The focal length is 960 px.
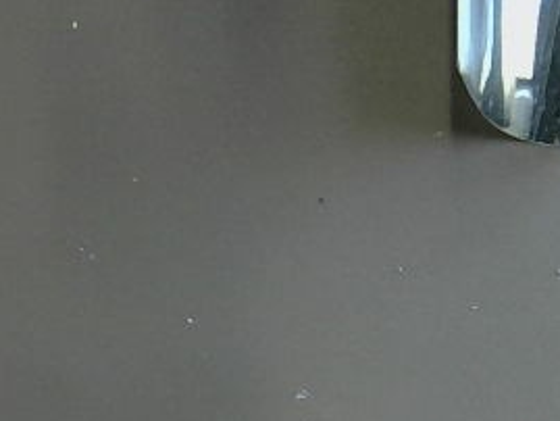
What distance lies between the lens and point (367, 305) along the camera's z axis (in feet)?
1.026

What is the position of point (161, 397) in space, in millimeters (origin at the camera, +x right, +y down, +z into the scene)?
(-39, 61, 313)

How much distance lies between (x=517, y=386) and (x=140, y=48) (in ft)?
0.541

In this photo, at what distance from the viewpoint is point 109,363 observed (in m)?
0.315

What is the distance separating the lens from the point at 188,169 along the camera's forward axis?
317mm

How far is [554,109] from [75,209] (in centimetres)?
15.6

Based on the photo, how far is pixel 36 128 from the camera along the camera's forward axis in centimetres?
32.0

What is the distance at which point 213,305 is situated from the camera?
1.032 ft

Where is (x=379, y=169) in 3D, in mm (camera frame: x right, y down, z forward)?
(33, -13, 315)

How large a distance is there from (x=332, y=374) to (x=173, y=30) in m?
0.124

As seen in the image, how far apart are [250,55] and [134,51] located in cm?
3.8

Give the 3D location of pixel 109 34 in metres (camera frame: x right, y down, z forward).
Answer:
(-0.056, -0.057, 0.320)

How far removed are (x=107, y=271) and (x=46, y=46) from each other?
7.6cm

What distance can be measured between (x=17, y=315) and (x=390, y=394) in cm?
12.5

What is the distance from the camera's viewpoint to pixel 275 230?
31.5 centimetres

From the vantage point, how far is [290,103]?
1.041 feet

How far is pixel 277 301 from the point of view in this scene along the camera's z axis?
314mm

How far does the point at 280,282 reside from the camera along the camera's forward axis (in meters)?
0.314
